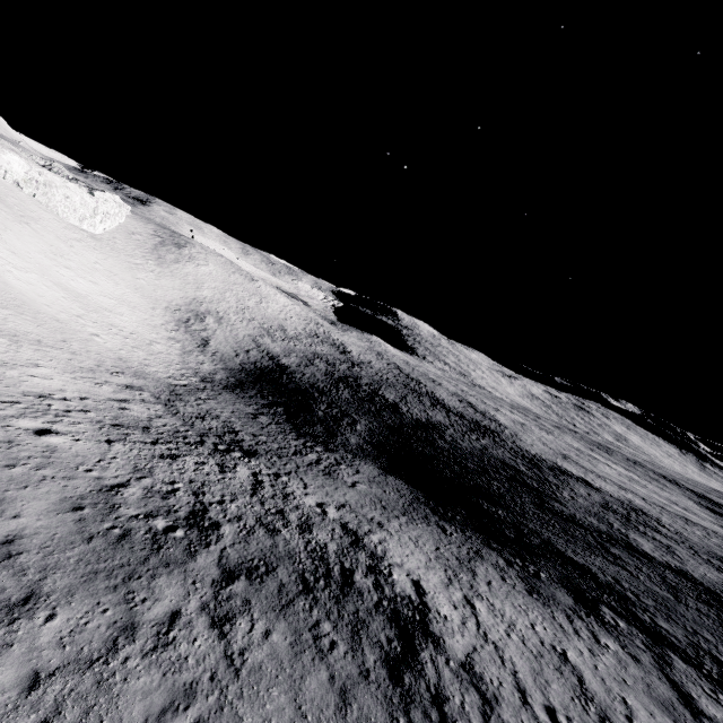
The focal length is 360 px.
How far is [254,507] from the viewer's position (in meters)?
19.4

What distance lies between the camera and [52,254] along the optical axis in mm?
49969

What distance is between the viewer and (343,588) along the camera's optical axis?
15000 millimetres

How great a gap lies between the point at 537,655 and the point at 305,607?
1042 cm

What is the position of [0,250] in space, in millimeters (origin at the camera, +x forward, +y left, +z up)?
(39906, 39844, 12284)

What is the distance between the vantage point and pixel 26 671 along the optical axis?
7.33 metres

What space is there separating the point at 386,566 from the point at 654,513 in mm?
60586

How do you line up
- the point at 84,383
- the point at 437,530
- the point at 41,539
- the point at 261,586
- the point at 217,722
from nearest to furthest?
the point at 217,722
the point at 41,539
the point at 261,586
the point at 437,530
the point at 84,383

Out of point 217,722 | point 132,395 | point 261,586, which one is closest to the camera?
point 217,722

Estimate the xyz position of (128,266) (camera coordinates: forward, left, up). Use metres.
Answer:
(69.06, 44.57, 18.24)

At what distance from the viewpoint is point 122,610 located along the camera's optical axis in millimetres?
9648

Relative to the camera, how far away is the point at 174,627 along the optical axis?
9812 millimetres

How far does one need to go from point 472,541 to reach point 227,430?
75.9 ft

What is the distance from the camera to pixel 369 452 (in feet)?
146

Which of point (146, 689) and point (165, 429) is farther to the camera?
point (165, 429)

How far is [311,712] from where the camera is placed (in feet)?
29.5

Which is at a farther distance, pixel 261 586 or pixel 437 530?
pixel 437 530

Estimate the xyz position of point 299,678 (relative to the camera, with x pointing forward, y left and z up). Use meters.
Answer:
(9.83, 1.67, -8.61)

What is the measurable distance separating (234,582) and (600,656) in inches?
682

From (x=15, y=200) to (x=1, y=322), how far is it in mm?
36412

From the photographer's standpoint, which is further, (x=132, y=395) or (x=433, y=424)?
(x=433, y=424)

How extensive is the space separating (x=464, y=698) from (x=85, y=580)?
39.3 ft

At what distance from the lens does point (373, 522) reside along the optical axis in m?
24.0
